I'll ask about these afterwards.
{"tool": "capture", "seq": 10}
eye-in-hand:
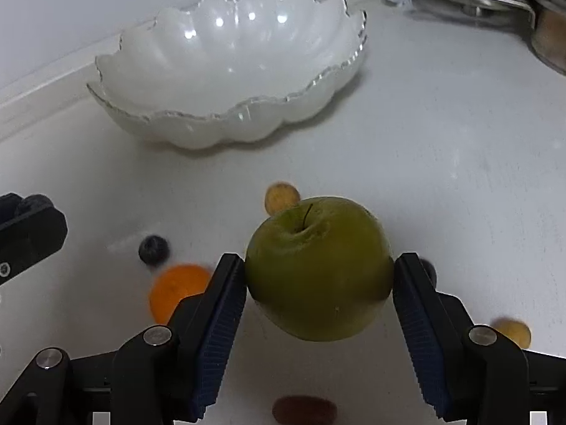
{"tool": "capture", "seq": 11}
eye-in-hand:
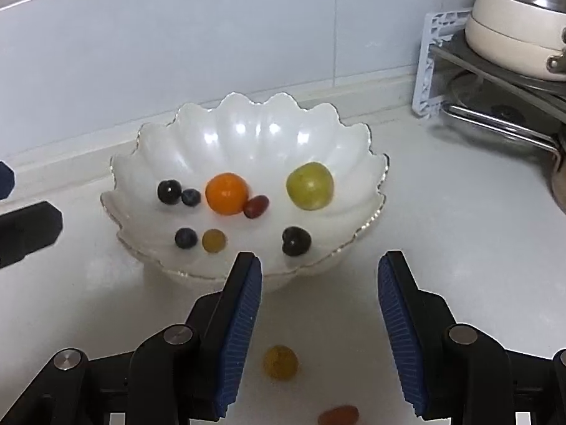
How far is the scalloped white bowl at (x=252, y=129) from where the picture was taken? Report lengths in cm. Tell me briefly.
Approximately 47.4cm.

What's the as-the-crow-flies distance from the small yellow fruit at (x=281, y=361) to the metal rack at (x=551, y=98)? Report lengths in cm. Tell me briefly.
Roughly 38.5cm.

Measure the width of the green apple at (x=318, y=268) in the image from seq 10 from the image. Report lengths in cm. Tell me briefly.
I'd say 4.4cm.

